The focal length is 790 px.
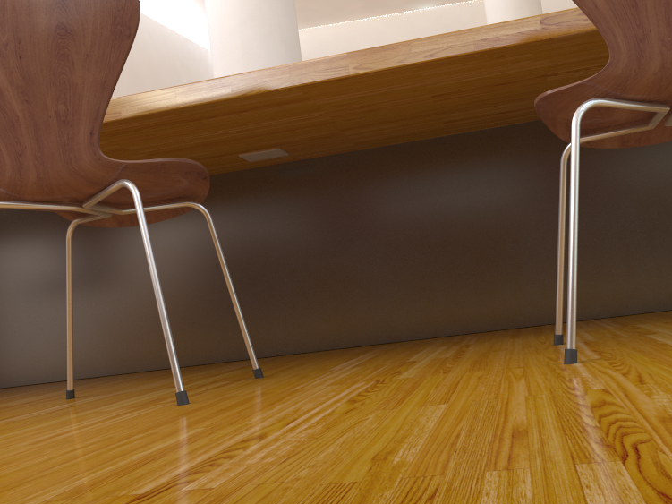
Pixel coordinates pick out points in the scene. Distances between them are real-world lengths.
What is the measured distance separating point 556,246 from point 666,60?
1.10 m

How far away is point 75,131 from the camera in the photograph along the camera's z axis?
4.19 ft

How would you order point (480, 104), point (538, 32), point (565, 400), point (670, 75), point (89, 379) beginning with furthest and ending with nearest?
1. point (89, 379)
2. point (480, 104)
3. point (538, 32)
4. point (670, 75)
5. point (565, 400)

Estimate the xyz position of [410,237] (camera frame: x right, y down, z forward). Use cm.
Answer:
(21, -4, 224)

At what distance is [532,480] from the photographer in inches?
17.8

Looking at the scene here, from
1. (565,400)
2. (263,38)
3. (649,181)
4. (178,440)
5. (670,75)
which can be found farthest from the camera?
(263,38)

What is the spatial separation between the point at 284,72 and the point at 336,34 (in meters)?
6.78

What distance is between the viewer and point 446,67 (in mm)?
1568

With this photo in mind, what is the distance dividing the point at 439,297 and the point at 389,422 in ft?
4.88

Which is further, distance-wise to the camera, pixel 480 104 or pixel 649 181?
pixel 649 181

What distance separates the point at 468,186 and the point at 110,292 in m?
1.13

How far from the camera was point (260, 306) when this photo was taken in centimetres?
233

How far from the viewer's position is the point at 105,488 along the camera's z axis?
1.95 ft

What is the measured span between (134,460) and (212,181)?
173cm

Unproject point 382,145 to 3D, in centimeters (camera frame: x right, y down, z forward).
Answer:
(13, -30, 225)

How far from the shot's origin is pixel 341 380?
1261 mm

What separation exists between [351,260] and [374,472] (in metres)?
1.75

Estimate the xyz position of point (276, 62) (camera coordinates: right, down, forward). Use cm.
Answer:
(-27, -86, 361)

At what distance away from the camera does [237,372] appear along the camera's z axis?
178 cm

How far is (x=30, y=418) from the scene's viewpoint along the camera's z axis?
128 cm

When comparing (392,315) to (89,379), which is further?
(89,379)

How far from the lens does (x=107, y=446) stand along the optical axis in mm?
828
